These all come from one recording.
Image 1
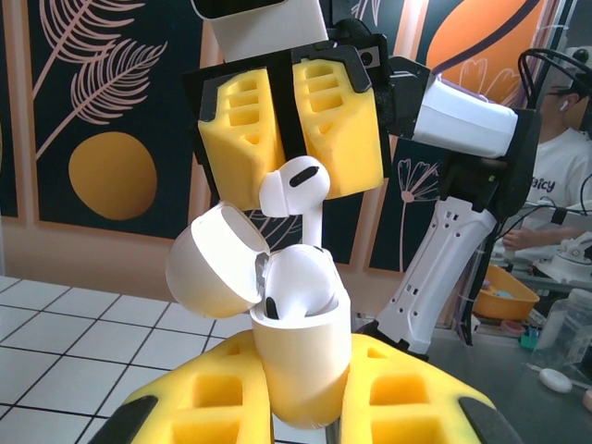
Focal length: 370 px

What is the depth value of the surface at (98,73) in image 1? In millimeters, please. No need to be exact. roughly 677 millimeters
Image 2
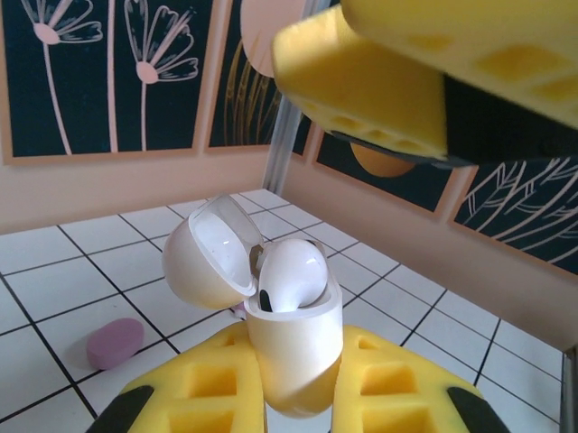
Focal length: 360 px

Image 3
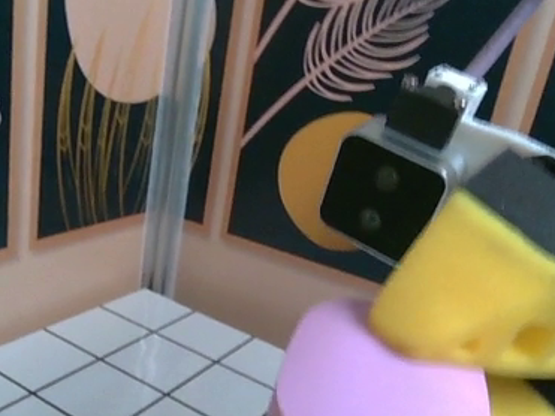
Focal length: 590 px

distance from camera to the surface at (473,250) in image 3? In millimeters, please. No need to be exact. roughly 126 millimeters
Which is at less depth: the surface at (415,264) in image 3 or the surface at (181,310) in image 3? the surface at (415,264) in image 3
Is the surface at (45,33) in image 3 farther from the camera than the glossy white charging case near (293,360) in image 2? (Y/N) Y
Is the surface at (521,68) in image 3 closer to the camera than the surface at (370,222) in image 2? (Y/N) Y
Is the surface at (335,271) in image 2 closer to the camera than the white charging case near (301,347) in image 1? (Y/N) N
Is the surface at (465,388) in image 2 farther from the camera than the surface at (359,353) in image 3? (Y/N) N
